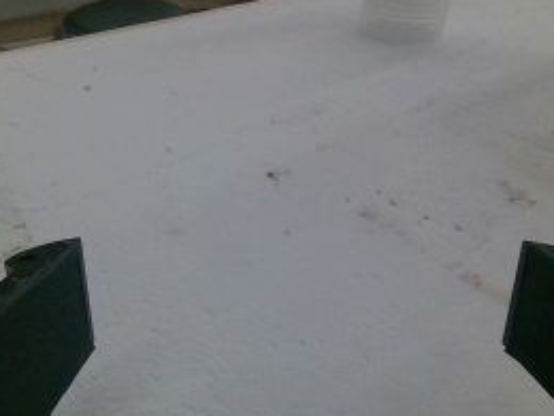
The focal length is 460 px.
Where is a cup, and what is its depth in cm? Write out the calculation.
Position in the image: (416, 24)
Endpoints: (361, 20), (444, 20)
Apparent span = 444 - 361 = 83 px
True span ≈ 6.6 cm
Depth = focal length · true span / apparent span = 460 · 6.6 / 83 = 36.6 cm
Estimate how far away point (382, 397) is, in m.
0.139
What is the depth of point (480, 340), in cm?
15.6
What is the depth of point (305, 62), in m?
0.345
